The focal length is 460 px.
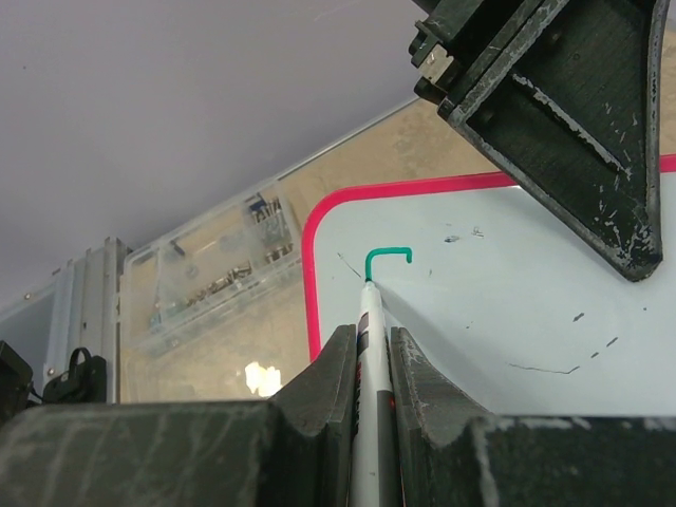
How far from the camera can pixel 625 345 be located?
144 millimetres

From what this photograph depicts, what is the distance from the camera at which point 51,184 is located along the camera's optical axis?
578 millimetres

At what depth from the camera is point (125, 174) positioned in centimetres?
59.6

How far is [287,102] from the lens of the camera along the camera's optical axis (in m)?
0.597

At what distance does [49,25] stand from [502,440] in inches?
22.80

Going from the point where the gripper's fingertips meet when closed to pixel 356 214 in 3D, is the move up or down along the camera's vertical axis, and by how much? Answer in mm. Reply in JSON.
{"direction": "up", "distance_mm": 44}

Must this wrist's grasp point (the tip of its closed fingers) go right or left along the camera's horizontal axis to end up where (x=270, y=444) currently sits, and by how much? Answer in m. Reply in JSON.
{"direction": "left", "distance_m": 0.018}

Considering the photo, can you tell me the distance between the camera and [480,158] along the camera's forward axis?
471 millimetres

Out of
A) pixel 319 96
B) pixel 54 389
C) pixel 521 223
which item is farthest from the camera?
pixel 319 96

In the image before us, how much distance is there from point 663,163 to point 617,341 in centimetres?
6.1

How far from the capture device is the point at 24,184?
1.866 ft

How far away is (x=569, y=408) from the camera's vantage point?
0.494 ft

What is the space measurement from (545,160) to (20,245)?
667 millimetres

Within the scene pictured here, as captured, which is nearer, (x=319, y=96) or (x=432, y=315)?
(x=432, y=315)

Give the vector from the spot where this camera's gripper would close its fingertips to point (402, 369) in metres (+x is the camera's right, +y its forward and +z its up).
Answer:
(0.002, -0.046, 0.002)

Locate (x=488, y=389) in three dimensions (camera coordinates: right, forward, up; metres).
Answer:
(0.054, 0.160, -0.049)

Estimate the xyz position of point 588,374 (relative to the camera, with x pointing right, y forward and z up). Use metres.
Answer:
(0.086, 0.149, -0.042)

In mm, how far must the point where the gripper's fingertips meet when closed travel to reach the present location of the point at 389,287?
38

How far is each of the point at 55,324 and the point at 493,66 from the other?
613mm

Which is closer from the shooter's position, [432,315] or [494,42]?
[494,42]

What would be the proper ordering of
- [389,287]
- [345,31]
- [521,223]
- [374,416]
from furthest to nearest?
[345,31], [389,287], [521,223], [374,416]

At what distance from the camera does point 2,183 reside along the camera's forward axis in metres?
0.560

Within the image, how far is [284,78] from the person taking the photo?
57.5cm

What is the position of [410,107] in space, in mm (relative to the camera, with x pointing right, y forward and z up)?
(93, 577, 185)

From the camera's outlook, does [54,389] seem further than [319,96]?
No

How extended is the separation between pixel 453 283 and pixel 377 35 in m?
0.494

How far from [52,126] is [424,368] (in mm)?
571
